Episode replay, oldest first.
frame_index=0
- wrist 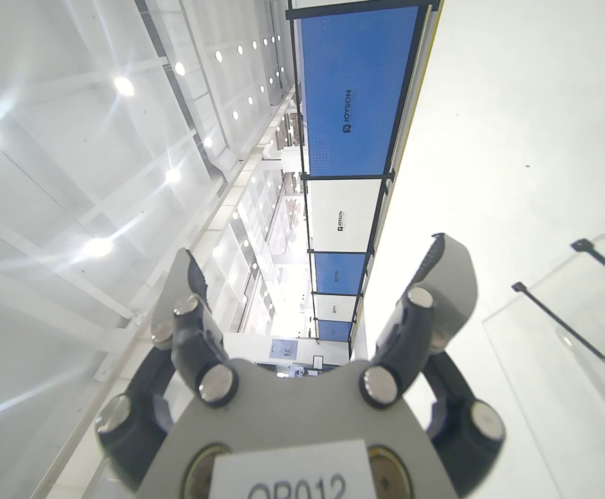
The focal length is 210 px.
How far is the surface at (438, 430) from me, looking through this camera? 0.07 m.
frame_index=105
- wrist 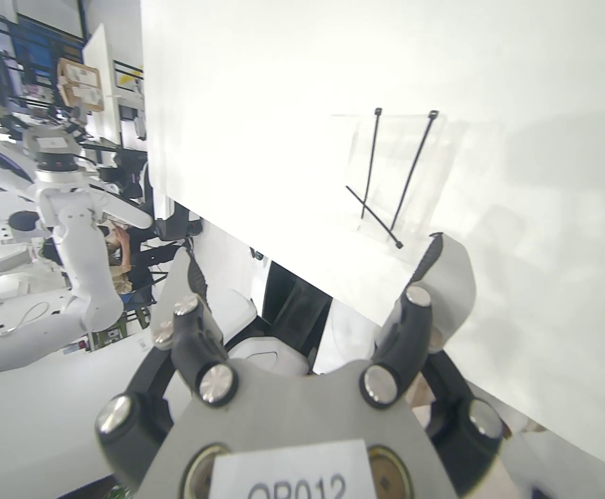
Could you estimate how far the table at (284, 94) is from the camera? 0.28 m.
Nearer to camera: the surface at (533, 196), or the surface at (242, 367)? The surface at (242, 367).
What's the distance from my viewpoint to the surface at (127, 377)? 0.36 m.
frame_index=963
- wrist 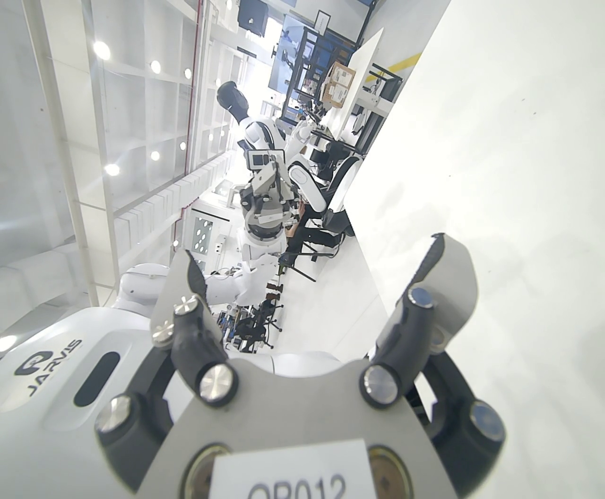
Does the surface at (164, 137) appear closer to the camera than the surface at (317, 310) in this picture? No.
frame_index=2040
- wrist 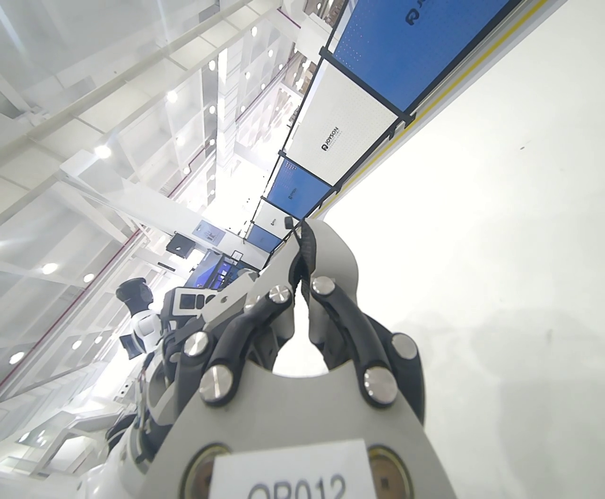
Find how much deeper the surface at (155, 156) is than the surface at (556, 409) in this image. 3.80 m.
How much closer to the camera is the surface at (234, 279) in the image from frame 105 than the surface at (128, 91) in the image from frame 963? 1.35 m.
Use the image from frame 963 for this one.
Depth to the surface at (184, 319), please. 0.08 m.
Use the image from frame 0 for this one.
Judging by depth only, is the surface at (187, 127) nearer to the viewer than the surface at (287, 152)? Yes.
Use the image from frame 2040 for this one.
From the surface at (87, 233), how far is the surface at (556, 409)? 5.30 m.
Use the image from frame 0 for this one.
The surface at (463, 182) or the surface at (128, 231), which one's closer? The surface at (463, 182).
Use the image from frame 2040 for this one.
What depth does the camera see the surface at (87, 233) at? 3.58 m.
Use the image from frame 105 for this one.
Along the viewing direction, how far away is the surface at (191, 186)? 0.52 m.
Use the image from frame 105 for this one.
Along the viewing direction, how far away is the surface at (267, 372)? 0.06 m.
